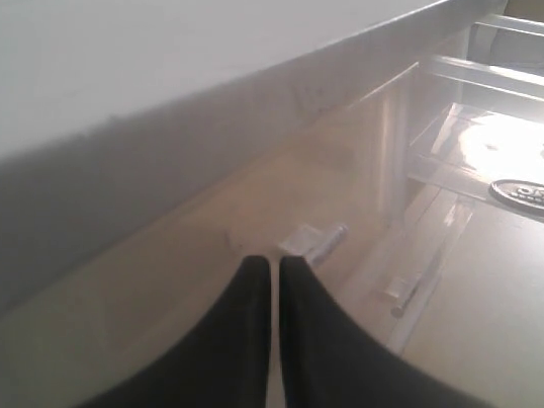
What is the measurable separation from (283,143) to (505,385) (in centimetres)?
27.4

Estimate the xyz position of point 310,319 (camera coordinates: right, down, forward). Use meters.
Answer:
(0.007, 0.020, 0.086)

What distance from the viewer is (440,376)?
33.6 centimetres

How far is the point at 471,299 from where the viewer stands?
0.398 meters

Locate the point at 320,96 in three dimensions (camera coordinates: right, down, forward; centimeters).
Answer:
(1.3, -2.9, 13.3)

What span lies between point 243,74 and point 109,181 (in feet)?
0.132

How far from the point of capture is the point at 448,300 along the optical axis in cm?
40.0

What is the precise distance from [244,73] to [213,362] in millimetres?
62

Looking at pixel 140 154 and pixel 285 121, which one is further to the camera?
pixel 285 121

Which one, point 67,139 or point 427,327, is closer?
point 67,139

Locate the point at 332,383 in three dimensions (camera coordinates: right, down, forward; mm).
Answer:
(8, 23, 64)

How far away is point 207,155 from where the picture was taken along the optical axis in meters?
0.099

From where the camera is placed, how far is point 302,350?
0.076 meters

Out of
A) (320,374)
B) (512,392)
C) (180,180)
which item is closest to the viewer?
(320,374)

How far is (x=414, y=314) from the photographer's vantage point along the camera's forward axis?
384 millimetres

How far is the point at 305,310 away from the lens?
0.293ft

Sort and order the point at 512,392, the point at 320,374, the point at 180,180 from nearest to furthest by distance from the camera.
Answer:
1. the point at 320,374
2. the point at 180,180
3. the point at 512,392

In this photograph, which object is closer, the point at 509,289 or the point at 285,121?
the point at 285,121

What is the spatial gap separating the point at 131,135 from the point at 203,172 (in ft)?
0.065

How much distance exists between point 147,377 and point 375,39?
12.8 cm

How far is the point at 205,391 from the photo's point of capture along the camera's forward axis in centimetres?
6.2

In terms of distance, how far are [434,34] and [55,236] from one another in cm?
18.4

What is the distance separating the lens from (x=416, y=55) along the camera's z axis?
0.192 meters
